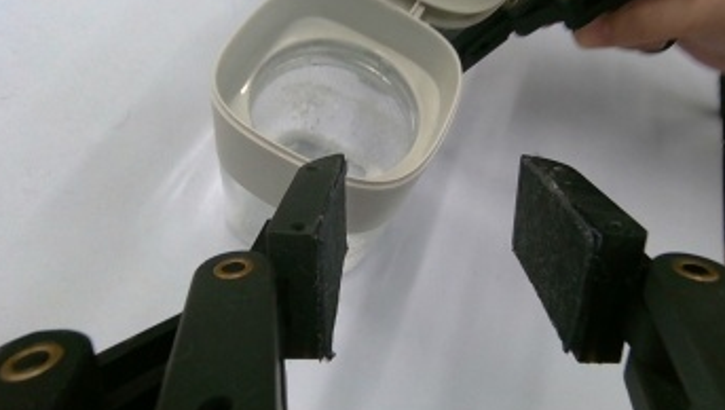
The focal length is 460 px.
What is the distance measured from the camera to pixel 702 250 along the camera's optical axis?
0.925 ft

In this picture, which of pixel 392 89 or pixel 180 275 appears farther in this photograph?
pixel 180 275

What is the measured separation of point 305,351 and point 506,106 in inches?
9.93

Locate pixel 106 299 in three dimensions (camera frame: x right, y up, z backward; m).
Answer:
(-0.109, -0.040, -0.203)

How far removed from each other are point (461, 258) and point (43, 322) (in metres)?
0.190

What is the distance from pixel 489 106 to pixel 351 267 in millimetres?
142

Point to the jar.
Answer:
(335, 106)

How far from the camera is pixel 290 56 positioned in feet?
0.566

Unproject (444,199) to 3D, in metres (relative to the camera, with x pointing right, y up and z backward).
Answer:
(0.046, 0.003, -0.256)

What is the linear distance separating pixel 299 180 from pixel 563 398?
198 millimetres

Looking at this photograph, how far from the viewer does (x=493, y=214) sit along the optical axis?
0.259 m

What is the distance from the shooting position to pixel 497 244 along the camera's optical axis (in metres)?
0.252

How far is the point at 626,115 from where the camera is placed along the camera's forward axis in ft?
1.032

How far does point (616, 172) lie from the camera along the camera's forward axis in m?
0.291

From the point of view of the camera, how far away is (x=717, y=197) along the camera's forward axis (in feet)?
0.994

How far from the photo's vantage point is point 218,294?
0.225 ft

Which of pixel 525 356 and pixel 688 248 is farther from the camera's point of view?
pixel 688 248

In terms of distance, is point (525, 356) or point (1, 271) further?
point (525, 356)
